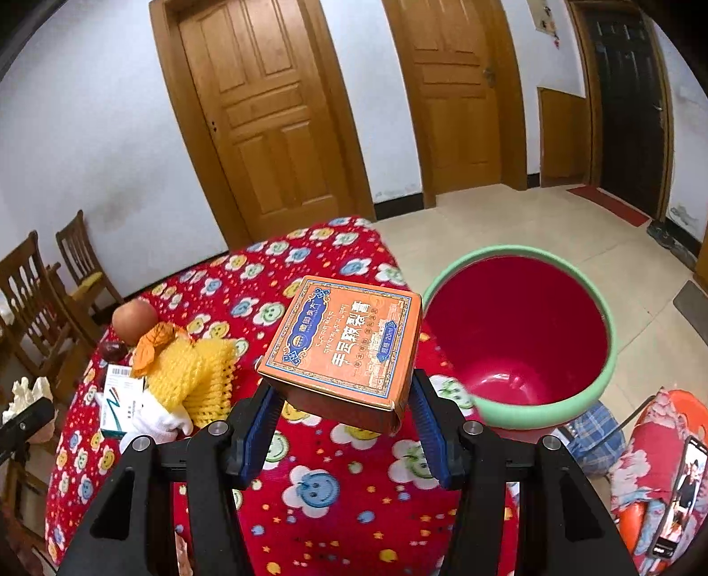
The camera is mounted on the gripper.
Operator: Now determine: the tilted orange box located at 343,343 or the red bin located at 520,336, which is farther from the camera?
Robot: The red bin
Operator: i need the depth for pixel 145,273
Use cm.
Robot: 158 centimetres
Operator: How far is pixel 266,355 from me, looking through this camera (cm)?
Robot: 9 centimetres
